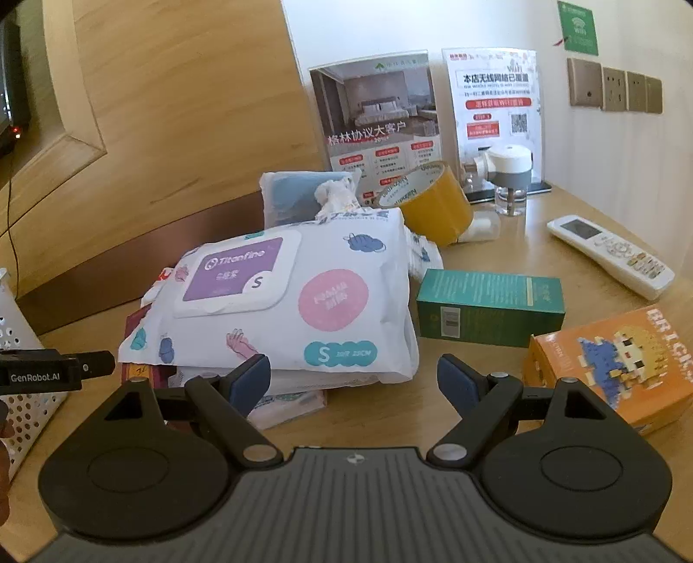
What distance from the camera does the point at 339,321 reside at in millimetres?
184

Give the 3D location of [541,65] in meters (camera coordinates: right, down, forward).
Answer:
(0.294, -0.344, 0.360)

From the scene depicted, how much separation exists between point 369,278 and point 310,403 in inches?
3.68

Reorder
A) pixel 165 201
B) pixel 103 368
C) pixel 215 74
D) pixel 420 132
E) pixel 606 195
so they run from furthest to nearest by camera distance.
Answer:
pixel 606 195, pixel 420 132, pixel 165 201, pixel 215 74, pixel 103 368

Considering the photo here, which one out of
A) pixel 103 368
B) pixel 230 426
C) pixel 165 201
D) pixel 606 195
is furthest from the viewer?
pixel 606 195

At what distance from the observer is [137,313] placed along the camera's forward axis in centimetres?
28.7

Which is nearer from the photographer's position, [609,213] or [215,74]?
[215,74]

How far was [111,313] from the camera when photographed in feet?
1.282

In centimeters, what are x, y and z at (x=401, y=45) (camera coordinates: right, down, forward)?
(5.9, -30.4, 32.9)

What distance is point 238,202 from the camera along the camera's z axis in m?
0.354

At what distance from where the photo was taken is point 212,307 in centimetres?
21.4

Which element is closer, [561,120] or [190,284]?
[190,284]

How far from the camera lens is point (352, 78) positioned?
1.076ft

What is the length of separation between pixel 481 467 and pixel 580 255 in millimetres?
321

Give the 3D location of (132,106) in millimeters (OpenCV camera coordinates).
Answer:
(-253, -200, 260)

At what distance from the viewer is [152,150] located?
29.5cm

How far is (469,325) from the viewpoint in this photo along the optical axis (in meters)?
0.225

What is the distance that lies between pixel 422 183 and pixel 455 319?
18.1 cm

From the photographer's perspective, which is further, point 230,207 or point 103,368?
point 230,207

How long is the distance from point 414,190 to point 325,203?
4.48 inches

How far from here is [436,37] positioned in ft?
1.082

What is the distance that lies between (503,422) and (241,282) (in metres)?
0.195

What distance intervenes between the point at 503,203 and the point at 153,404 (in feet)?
1.349
